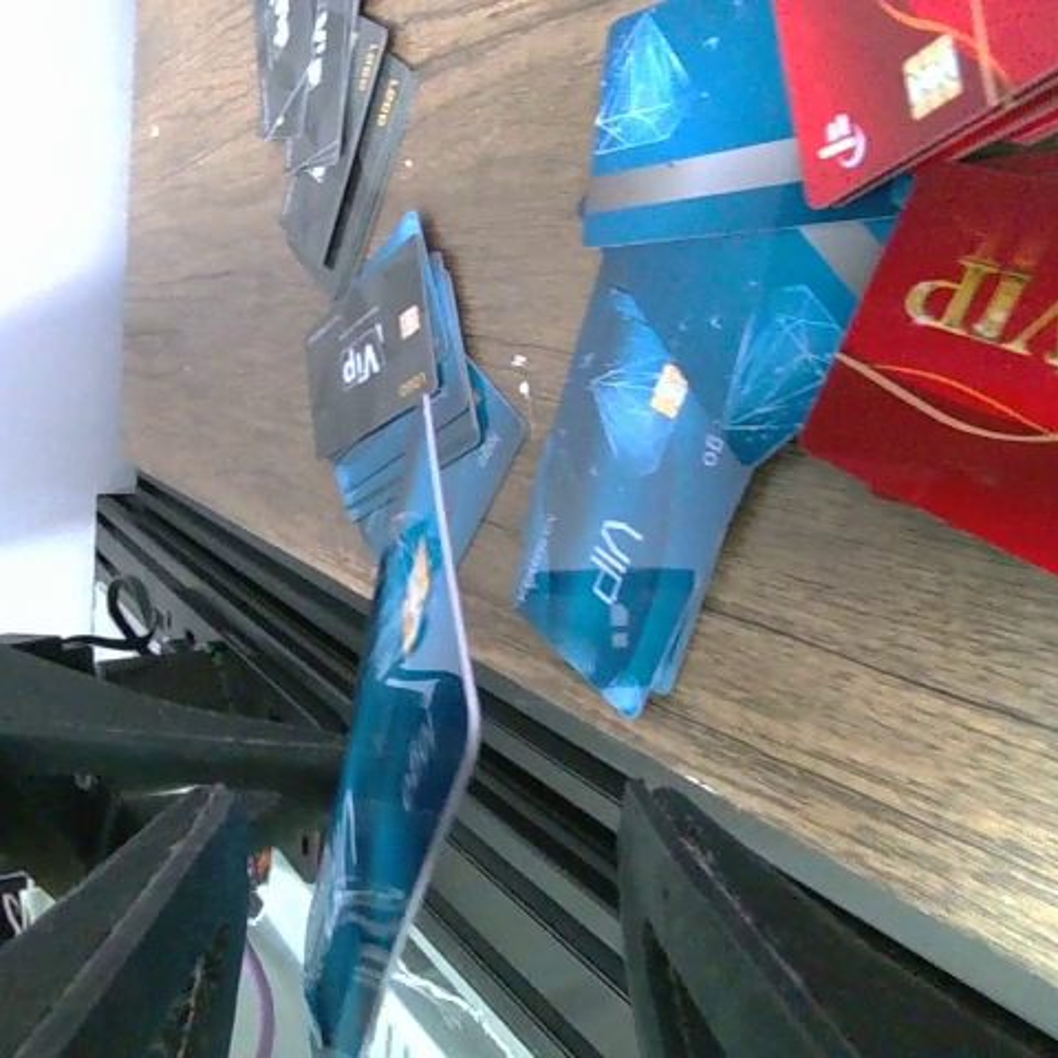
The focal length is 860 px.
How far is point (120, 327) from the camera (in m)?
0.642
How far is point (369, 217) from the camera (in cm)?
30.7
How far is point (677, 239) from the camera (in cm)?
19.2
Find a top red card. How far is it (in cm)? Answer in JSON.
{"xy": [891, 78], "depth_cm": 14.7}
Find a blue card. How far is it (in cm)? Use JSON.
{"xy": [710, 336], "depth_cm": 18.4}
